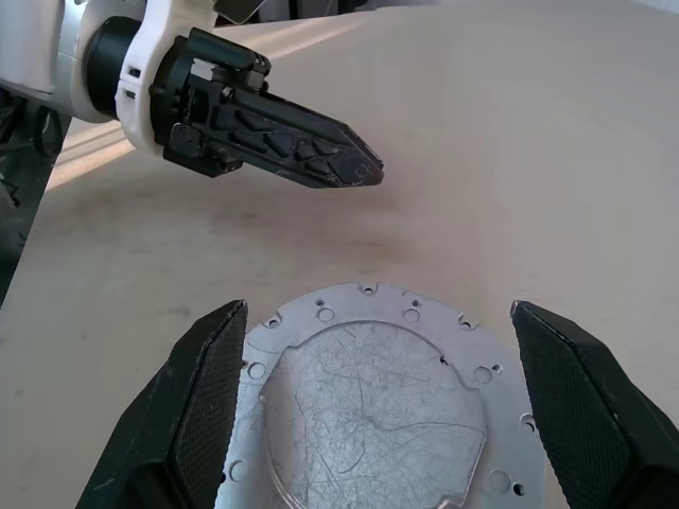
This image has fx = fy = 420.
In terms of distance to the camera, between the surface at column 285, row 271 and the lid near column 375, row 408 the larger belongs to the surface at column 285, row 271.
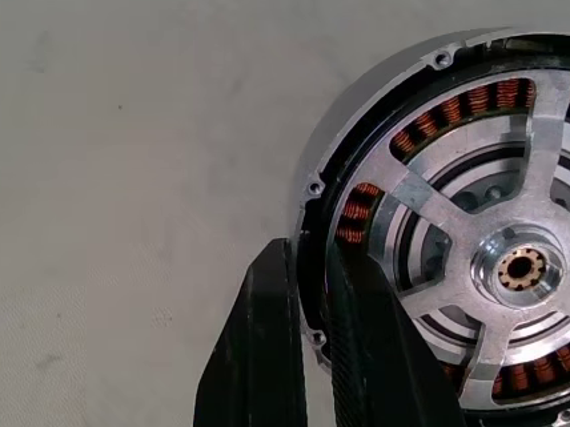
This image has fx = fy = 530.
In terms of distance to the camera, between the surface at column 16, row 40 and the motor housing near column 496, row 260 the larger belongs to the surface at column 16, row 40.
